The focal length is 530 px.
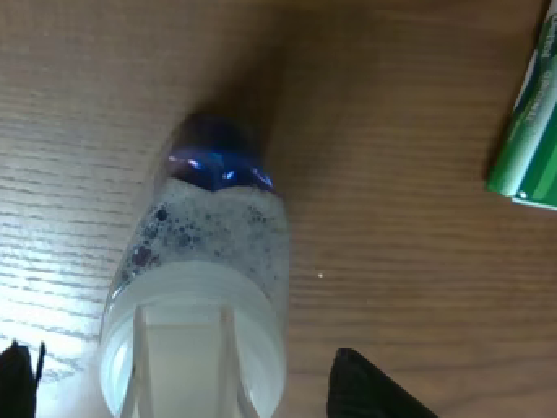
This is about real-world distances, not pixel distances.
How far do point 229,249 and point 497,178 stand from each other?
0.475 ft

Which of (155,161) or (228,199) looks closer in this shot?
(228,199)

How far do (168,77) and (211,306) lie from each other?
130 mm

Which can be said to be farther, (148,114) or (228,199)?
(148,114)

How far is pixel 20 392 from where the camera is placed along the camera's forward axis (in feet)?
0.262

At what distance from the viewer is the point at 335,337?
26.0 centimetres

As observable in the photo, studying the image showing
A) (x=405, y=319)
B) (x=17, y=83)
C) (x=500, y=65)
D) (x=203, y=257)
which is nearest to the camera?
(x=203, y=257)

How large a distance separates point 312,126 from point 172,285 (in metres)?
0.131

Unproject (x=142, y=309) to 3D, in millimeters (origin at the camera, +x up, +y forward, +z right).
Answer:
(-22, 110, -29)

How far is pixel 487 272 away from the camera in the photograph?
0.855 feet

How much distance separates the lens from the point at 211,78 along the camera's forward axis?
8.49 inches

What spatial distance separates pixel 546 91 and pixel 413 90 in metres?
0.046

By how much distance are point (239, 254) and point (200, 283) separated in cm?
1.5

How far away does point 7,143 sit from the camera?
0.688 feet

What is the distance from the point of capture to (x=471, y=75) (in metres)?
0.232

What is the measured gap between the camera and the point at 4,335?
236 mm

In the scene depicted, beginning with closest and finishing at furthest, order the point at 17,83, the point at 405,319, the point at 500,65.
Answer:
the point at 17,83 < the point at 500,65 < the point at 405,319

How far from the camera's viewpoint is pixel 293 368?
26.2 cm

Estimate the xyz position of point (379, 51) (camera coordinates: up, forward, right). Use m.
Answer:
(0.064, 0.223, 0.040)

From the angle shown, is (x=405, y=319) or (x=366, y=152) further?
(x=405, y=319)

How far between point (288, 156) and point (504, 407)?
6.63 inches

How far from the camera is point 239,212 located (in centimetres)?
13.1

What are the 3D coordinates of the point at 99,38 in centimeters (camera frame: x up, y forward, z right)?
(7.0, 20.4, -7.2)
